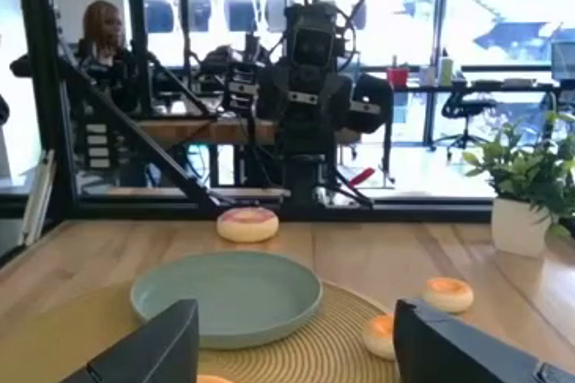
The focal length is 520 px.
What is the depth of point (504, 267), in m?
0.597
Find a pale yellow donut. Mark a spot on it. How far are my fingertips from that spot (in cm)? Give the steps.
Where the fingertips would meet: pixel (309, 328), depth ≈ 10.9 cm
Pale yellow donut: pixel (448, 295), depth ≈ 48.8 cm
Ahead = object depth - fingertip depth = 48.8 - 10.9 = 37.9 cm
Right of the fingertips ≈ 16.9 cm
Down from the fingertips ≈ 3.4 cm
Straight-line distance = √(ahead² + right² + down²) = √(37.9² + 16.9² + 3.4²) = 41.6 cm
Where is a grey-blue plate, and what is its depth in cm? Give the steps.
Location: (255, 292)
Edge pixels: (131, 300), (319, 300)
Span in pixels = 319 - 131 = 188 px
Real span ≈ 17.8 cm
Depth = focal length · real span / span in pixels = 520 · 17.8 / 188 = 49.2 cm
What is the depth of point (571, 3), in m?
3.954
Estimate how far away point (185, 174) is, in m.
0.751
